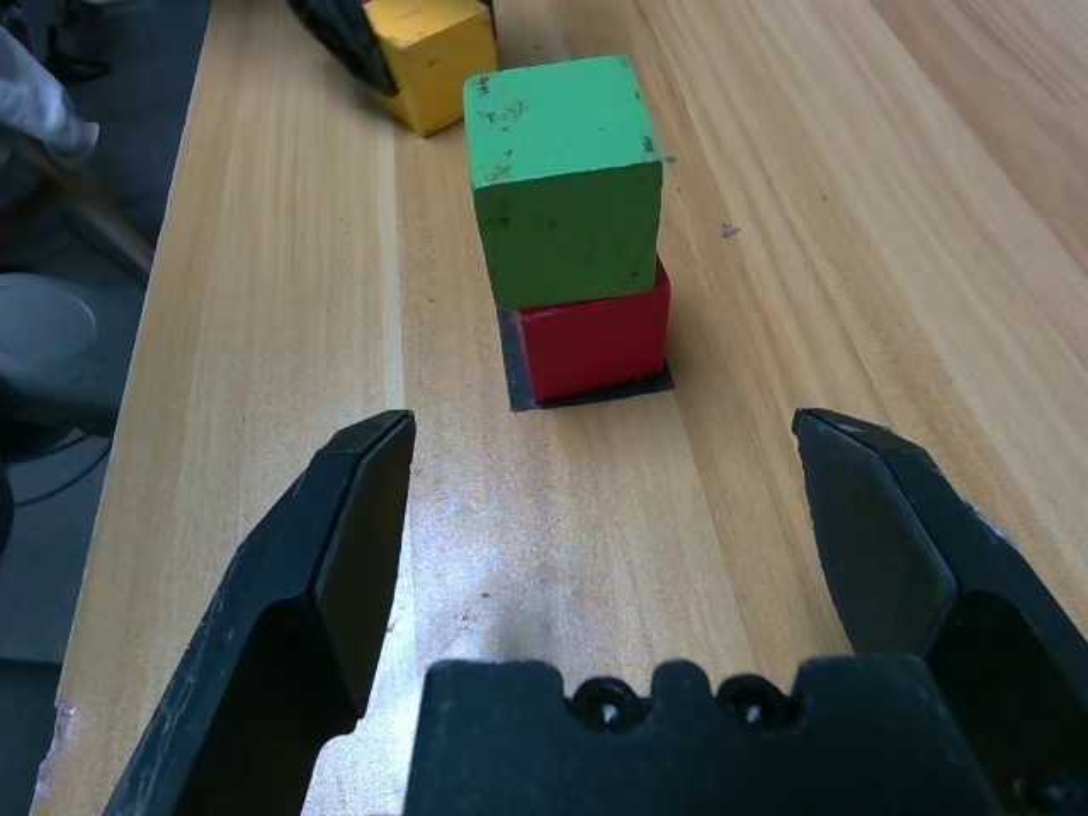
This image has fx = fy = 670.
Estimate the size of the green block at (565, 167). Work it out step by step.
True span: about 5.4 cm
Edge pixels: (551, 66), (584, 300)
Span in pixels = sqrt((584 - 551)^2 + (300 - 66)^2) = 236 px
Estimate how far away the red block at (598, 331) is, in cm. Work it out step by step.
True span: about 3.9 cm
Edge pixels: (524, 352), (667, 313)
Span in pixels = sqrt((667 - 524)^2 + (352 - 313)^2) = 148 px
Depth = focal length * true span / span in pixels = 670 * 3.9 / 148 = 17.7 cm
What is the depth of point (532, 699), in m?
0.061
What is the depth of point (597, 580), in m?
0.170
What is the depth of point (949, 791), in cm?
5.3
